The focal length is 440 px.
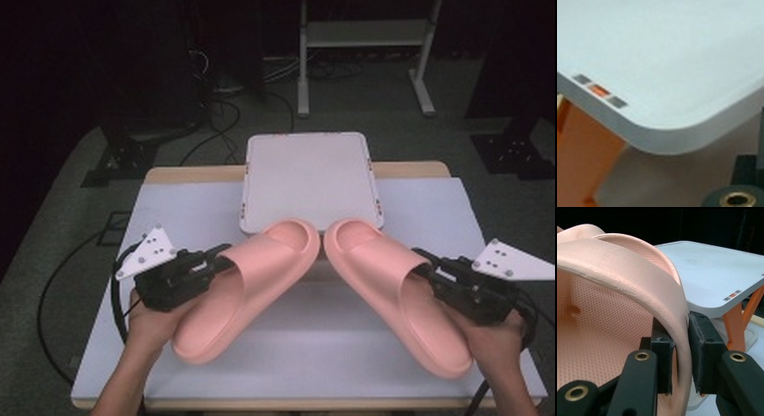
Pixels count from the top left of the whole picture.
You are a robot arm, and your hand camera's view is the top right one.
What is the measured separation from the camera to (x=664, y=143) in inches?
6.84

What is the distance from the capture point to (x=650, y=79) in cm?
20.6

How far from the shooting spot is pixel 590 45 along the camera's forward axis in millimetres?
241

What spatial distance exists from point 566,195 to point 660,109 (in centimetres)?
12.8

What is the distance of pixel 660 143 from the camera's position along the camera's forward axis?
0.174 m

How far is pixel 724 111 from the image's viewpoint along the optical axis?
7.01 inches

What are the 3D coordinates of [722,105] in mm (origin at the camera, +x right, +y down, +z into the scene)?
(26, 1, 180)

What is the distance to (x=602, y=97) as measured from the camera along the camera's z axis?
0.194 m

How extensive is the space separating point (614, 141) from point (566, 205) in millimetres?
102

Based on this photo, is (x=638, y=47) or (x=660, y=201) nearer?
(x=638, y=47)

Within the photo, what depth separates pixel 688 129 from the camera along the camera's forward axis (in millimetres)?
171

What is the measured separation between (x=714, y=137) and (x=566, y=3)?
0.161m

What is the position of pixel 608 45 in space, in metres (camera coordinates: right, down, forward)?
(-0.025, -0.030, 0.240)

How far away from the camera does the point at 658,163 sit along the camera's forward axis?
40.8 centimetres

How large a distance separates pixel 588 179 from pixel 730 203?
7.44 inches
